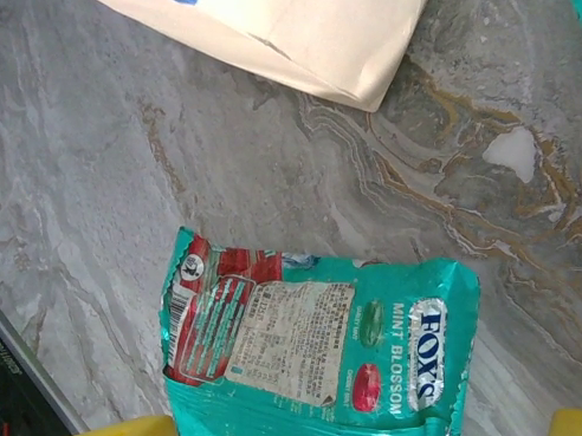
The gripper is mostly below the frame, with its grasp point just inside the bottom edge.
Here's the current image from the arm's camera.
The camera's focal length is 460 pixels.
Question: Could you tell me the side and height adjustment to line the gripper up with the paper bag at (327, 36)?
Answer: 1.1 centimeters to the left; 7.4 centimeters up.

Question: Is the gripper going to be short of the paper bag even after moving 7 centimeters in the direction it points?
Answer: Yes.

